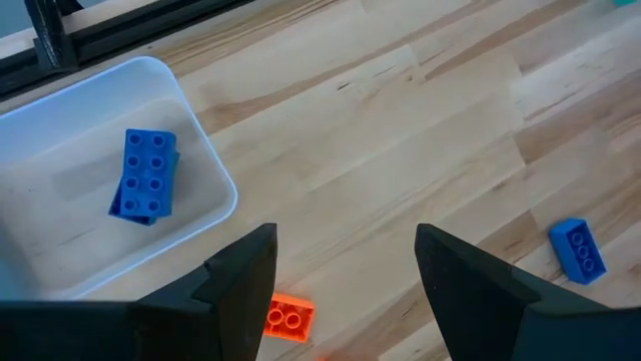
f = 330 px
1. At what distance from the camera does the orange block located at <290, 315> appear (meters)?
around 0.287 m
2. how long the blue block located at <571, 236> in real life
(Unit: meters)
around 0.071 m
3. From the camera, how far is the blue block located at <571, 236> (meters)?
around 0.347 m
